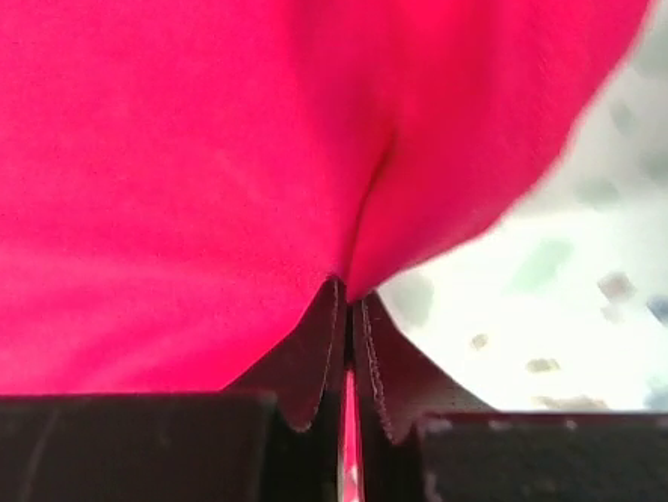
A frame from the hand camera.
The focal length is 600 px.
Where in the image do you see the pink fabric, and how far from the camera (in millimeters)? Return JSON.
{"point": [165, 80], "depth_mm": 133}
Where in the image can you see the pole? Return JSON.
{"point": null}
